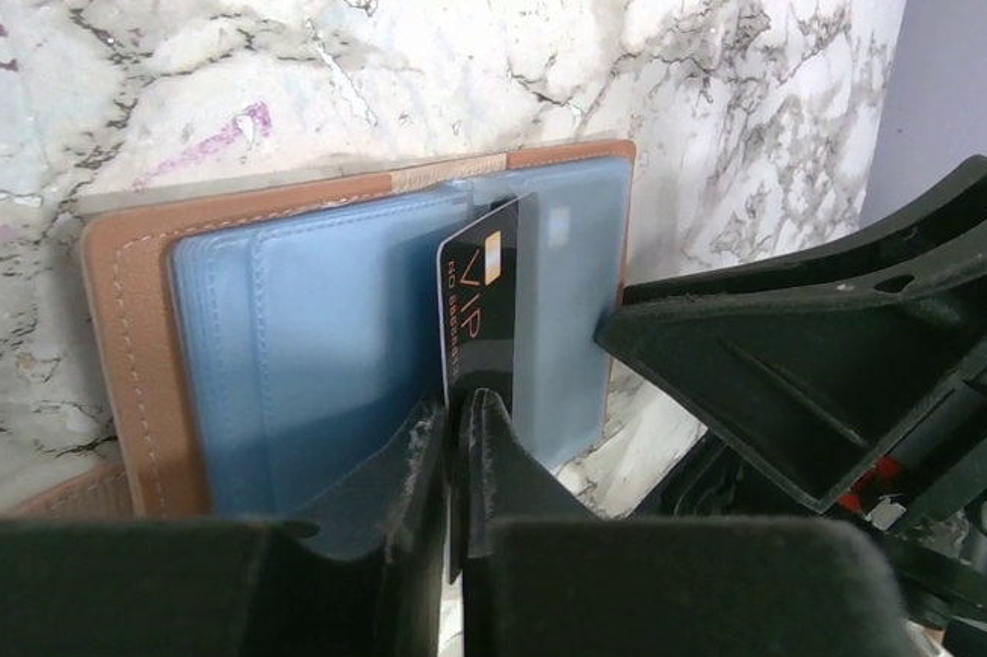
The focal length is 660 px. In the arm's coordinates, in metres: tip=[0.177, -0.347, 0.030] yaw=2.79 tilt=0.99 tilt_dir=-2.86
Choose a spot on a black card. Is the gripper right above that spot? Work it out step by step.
Black card: pixel (479, 252)
Spot straight below the gripper: (404, 382)
Offset right in the picture ≈ 0.010 m
Offset up in the picture ≈ 0.033 m
Picture right, in the arm's axes = (cos(yaw), sin(yaw)) = (cos(2.79), sin(2.79)) = (-0.939, 0.344)
Picture up, in the arm's axes = (-sin(yaw), cos(yaw)) = (-0.344, -0.939)
Move = offset right × picture right + offset up × picture up = 0.010 × (-0.939, 0.344) + 0.033 × (-0.344, -0.939) = (-0.021, -0.028) m
New position = tip + move = (0.177, -0.347) + (-0.021, -0.028) = (0.156, -0.375) m
Distance to move = √((-0.021)² + (-0.028)²) = 0.035 m
Lined up (within 0.02 m)? 0.035 ≥ 0.02, so no
